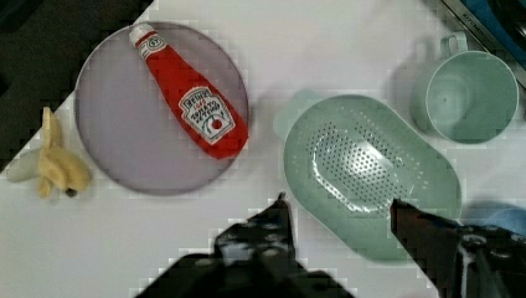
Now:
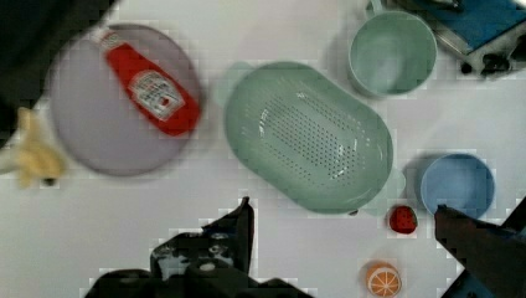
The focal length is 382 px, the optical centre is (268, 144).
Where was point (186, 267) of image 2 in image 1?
on the gripper
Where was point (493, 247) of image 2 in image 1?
on the gripper
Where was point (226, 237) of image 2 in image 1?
on the gripper
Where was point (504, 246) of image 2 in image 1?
on the gripper
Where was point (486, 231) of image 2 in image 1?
on the gripper
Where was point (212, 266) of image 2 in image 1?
on the gripper
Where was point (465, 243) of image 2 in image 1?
on the gripper
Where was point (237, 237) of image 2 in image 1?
on the gripper
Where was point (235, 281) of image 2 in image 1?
on the gripper
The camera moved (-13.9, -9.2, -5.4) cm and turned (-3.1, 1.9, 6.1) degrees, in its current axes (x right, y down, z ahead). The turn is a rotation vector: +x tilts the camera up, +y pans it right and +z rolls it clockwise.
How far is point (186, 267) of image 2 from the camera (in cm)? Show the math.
Same point in image 1: it moves with the camera, so can't triangulate
Depth: about 10.5 cm
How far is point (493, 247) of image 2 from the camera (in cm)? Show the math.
Same point in image 1: it moves with the camera, so can't triangulate
Depth: about 13.0 cm
